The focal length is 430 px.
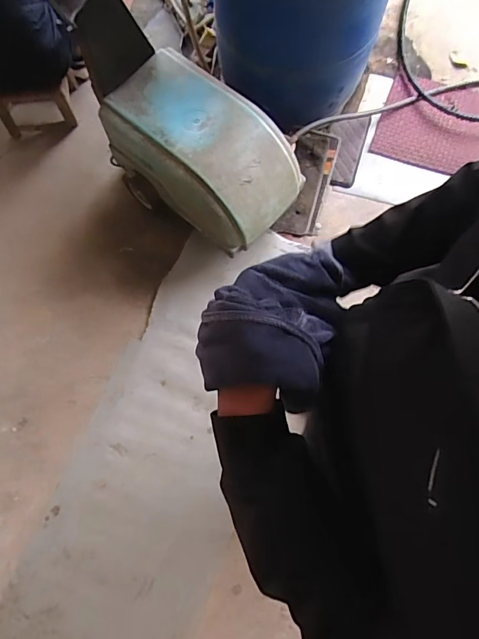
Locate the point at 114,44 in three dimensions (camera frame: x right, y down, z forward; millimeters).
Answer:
(-391, -860, 1269)

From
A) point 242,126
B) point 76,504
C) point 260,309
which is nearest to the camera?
point 260,309

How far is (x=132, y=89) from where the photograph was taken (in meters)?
1.340

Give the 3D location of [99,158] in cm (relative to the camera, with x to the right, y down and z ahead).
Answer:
(-64.3, -74.1, 187.7)

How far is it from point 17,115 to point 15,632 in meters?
1.932

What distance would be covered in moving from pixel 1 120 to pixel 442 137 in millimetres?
1780

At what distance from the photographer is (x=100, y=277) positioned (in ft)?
5.394

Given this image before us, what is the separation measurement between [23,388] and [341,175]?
1.451 m

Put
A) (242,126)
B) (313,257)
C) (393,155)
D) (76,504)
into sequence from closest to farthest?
(313,257) < (242,126) < (76,504) < (393,155)

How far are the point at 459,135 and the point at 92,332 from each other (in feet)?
5.131

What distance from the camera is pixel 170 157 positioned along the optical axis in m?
1.287

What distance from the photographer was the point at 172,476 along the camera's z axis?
145.9 centimetres

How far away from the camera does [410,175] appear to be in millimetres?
1641

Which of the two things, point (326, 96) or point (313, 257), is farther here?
point (326, 96)

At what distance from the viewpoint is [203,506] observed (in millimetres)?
1440

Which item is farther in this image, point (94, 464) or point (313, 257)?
point (94, 464)

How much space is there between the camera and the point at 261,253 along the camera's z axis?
160.8 centimetres

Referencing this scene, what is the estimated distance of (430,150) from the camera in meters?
1.631

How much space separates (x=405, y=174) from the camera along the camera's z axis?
1.643 metres

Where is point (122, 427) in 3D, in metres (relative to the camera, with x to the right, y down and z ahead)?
(-0.422, 0.379, 1.504)

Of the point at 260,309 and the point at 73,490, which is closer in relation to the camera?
the point at 260,309

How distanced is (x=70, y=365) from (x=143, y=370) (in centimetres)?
29.1

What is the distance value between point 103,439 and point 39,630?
61.5cm
